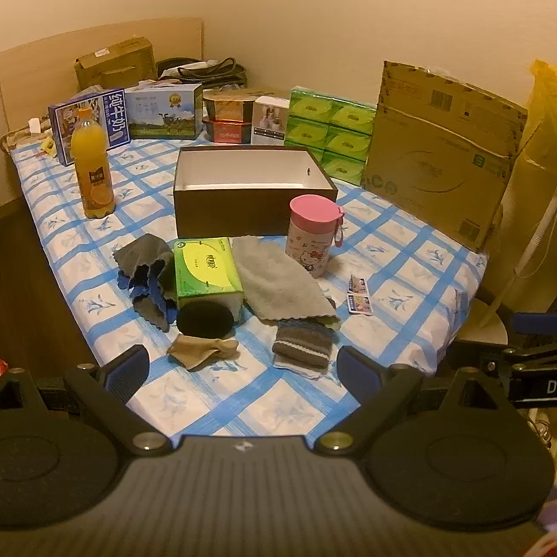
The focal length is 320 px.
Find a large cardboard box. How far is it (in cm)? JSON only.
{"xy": [441, 150], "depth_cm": 64.7}
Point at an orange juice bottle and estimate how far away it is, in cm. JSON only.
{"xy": [92, 167], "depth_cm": 65.9}
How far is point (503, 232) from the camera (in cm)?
98.0
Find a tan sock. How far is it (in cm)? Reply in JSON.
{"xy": [203, 347], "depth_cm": 44.9}
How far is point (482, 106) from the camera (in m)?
0.503
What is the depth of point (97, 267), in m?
0.605
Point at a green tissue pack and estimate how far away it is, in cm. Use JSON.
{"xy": [205, 268], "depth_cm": 49.7}
